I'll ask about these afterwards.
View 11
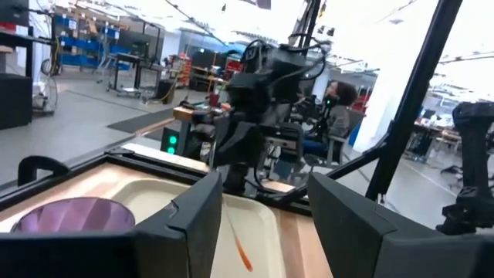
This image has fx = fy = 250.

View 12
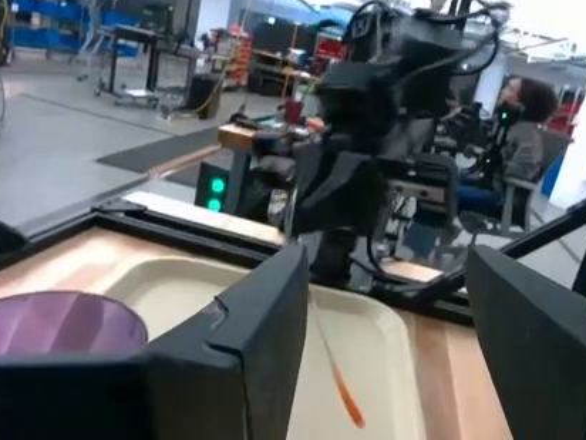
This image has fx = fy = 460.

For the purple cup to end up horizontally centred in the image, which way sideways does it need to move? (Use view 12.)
right
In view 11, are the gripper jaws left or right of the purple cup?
right
